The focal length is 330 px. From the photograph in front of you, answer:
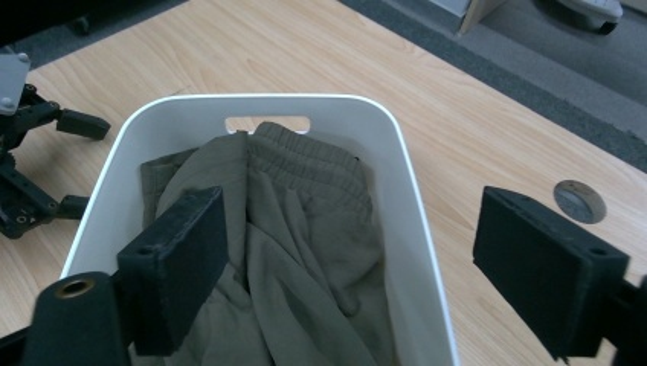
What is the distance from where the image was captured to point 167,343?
0.07 m

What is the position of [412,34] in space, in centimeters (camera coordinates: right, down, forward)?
(39.5, -65.3, 145.2)

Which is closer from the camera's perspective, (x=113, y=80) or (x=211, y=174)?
(x=211, y=174)

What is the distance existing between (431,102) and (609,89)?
139.3cm

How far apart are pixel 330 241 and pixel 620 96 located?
1586 millimetres

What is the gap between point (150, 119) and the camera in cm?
24.0

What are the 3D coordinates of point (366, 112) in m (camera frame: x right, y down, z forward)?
(0.034, -0.054, 0.255)

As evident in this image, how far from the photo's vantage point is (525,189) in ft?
1.09

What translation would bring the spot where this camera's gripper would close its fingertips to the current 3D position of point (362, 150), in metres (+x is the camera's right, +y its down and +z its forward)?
(0.025, -0.035, 0.175)

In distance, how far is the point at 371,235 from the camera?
0.27 metres

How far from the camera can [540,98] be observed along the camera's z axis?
1.27 m

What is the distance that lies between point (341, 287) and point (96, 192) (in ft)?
0.58

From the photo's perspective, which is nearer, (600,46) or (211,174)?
(211,174)

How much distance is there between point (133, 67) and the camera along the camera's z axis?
0.40 m

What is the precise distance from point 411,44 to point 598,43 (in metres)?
1.55

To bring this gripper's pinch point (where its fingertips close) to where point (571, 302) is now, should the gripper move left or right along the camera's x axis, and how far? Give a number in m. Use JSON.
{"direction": "right", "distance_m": 0.040}

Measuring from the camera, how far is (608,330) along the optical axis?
6.4 centimetres

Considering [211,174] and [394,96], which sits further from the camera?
[394,96]

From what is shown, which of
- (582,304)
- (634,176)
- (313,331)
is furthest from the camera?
(634,176)

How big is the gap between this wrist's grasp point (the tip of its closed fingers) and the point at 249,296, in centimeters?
15.8

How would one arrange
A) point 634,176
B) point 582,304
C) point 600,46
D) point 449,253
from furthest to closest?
point 600,46 → point 634,176 → point 449,253 → point 582,304

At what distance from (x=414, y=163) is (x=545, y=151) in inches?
5.92

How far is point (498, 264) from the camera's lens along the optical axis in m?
0.09

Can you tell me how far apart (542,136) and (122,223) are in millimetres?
420

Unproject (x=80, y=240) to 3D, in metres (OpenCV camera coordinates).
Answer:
(-0.138, 0.033, 0.187)

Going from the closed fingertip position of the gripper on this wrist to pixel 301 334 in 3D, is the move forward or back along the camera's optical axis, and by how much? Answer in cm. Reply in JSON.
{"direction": "forward", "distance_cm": 11.3}

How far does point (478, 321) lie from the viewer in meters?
0.27
